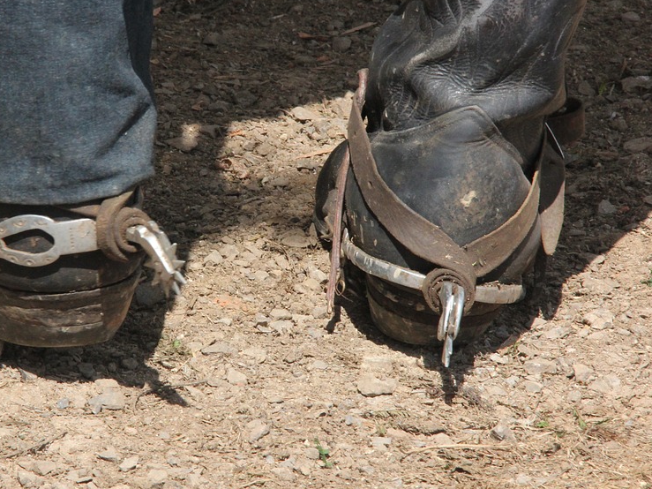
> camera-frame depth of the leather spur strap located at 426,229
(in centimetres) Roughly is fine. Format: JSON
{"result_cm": 69}
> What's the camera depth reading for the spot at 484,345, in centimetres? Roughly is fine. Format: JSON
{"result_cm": 74}
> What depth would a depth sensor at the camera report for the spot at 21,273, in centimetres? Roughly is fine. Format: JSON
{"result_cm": 67}
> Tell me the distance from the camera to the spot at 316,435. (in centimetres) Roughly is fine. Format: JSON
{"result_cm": 69}
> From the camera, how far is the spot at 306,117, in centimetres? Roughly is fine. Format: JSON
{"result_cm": 90}
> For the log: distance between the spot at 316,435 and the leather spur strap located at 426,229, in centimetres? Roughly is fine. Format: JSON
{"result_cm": 10}
